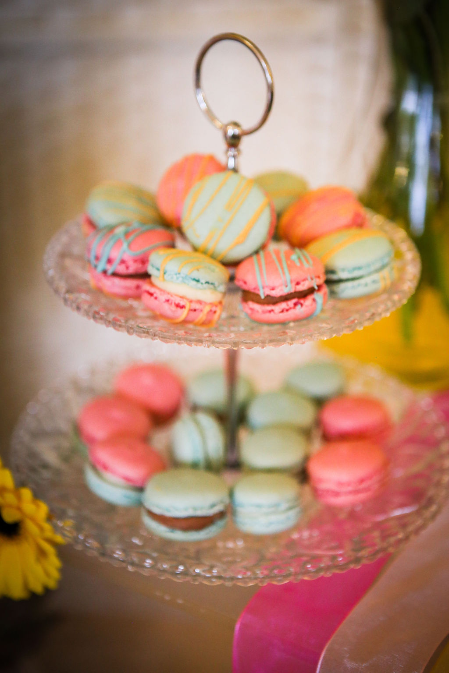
far object the surface at (388, 350) vs the macaron with yellow drizzle at (227, 217):
surface at (388, 350)
camera depth of the coral pink macaron at (281, 285) (centimetres):
49.9
estimated depth of the macaron at (321, 215) (centimetres):
55.0
depth at the top tier glass plate at (232, 315) (centimetres):
53.4
farther object (the surface at (205, 311) | the surface at (428, 31)):
surface at (428, 31)
